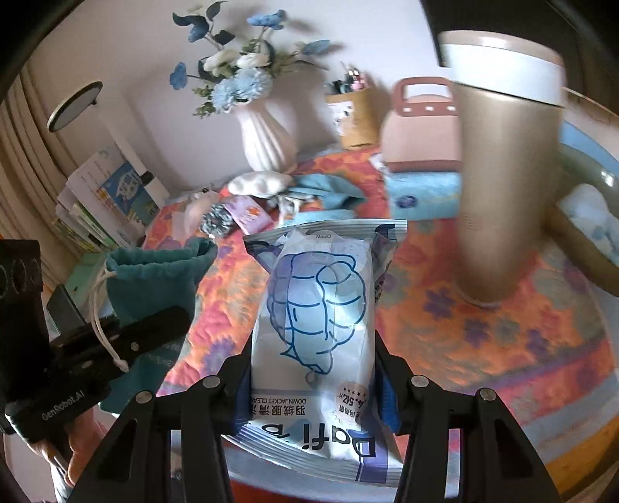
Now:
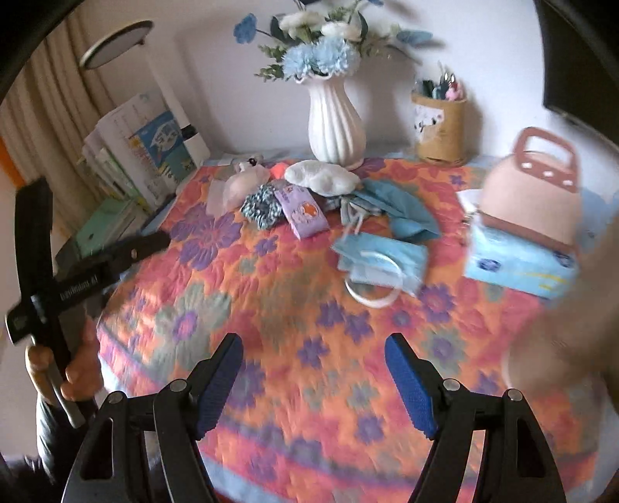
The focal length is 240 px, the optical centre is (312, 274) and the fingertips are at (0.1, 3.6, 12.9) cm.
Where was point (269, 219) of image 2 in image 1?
[224, 228]
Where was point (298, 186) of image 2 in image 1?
[242, 196]
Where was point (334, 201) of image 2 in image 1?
[273, 200]
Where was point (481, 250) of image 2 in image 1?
[394, 190]
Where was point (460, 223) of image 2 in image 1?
[378, 182]
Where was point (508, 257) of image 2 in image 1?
[419, 188]
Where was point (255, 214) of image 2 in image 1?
[212, 228]
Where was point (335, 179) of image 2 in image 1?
[268, 181]
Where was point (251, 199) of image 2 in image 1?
[206, 217]
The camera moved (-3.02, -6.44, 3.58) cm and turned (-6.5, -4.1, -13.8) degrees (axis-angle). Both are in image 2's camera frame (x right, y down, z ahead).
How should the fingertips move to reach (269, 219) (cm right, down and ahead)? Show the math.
Match in image 1: (224, 228)
Lens distortion: too large to triangulate
Depth ≈ 31.6 cm
Right of the camera ≈ -5.8 cm
Down from the camera ≈ -7.5 cm
From the fingertips = (right, down, depth) − fingertips = (-5.8, -7.5, 31.6) − (0.1, 3.6, 12.9) = (-5.9, -11.1, 18.7) cm
If I closed now, would that point be between the fingertips? no
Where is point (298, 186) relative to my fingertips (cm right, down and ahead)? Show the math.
Match in image 1: (242, 196)
Lens distortion: too large to triangulate
Depth ≈ 30.2 cm
Right of the camera ≈ -1.8 cm
Down from the camera ≈ -11.6 cm
From the fingertips = (right, down, depth) − fingertips = (-1.8, -11.6, 30.2) − (0.1, 3.6, 12.9) = (-1.9, -15.2, 17.3) cm
If I closed now, would that point be between the fingertips? no
